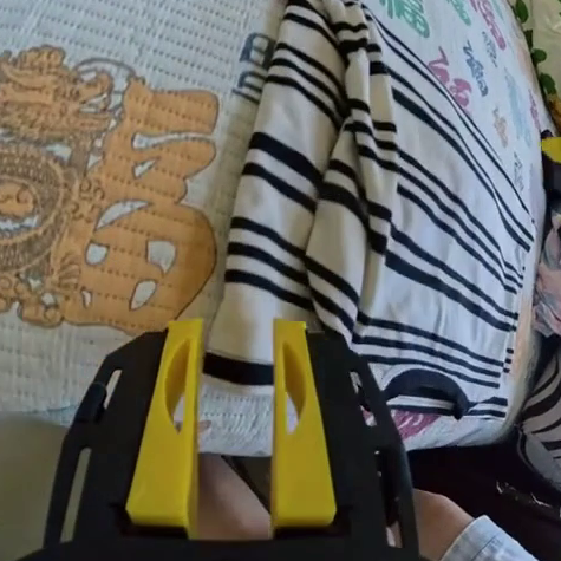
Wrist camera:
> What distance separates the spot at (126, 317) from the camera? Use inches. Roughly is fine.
7
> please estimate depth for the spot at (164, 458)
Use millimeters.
65
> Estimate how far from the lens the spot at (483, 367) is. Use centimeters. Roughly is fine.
41
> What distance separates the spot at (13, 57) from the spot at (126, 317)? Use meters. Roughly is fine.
0.17
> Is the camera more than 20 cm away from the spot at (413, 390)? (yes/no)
yes
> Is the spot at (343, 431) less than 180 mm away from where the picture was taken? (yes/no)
yes
